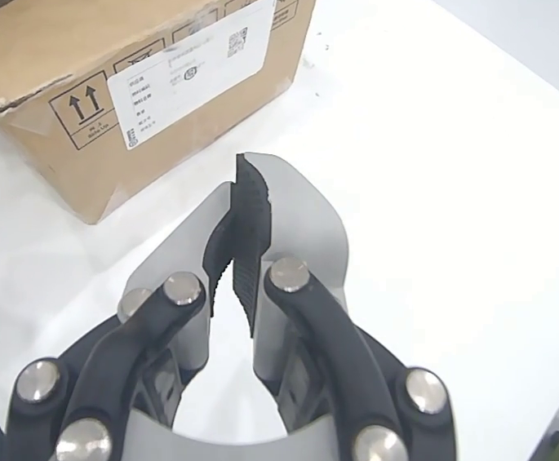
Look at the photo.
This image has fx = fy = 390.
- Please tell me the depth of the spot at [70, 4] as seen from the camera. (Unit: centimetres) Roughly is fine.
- Depth: 19 centimetres.
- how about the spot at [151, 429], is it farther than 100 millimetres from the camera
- No.
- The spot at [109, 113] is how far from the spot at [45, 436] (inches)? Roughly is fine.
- Close to 8 inches.
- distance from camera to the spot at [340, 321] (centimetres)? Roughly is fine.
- The camera is 8 centimetres from the spot at [340, 321].
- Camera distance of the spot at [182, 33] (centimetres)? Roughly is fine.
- Somewhere near 21 centimetres.
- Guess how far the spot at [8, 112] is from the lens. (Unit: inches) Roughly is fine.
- 6 inches from the camera.
